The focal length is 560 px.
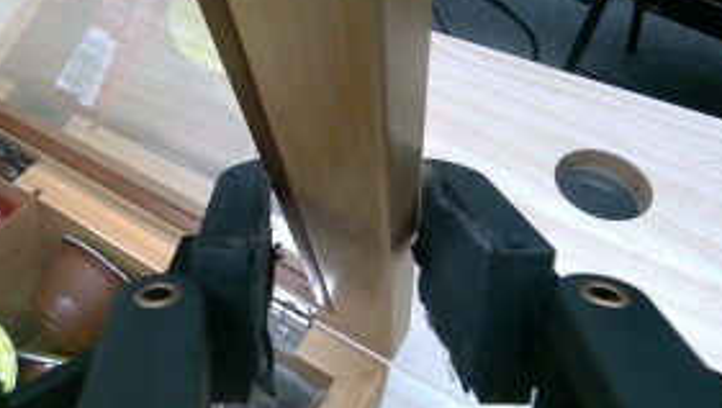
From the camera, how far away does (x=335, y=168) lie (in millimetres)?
84

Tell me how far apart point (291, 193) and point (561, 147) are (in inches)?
10.81

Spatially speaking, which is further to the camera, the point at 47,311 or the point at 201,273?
the point at 47,311

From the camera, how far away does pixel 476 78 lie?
373mm

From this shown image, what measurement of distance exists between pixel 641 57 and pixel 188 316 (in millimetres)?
1515

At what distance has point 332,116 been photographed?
7.4 cm

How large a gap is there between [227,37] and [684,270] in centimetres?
28.4

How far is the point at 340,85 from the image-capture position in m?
0.069

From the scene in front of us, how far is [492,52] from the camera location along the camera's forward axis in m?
0.389

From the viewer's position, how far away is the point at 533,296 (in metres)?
0.076

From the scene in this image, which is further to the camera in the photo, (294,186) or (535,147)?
(535,147)

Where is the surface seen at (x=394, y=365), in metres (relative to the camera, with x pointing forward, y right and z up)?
(0.253, 0.014, -0.071)

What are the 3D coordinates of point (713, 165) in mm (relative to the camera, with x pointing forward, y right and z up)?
(334, 195, 22)

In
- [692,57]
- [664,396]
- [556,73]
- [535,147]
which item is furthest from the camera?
[692,57]

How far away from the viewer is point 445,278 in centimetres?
8.9

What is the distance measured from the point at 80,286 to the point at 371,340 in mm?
117

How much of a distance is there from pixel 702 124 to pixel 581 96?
0.068m

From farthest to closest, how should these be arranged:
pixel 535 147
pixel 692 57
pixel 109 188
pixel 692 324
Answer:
pixel 692 57
pixel 535 147
pixel 692 324
pixel 109 188

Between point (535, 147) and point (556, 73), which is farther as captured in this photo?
point (556, 73)

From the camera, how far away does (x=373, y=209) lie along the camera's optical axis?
88mm

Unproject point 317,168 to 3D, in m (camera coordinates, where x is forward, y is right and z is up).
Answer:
(0.086, -0.007, 0.006)

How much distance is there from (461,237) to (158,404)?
48 millimetres

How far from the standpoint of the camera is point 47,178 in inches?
8.33
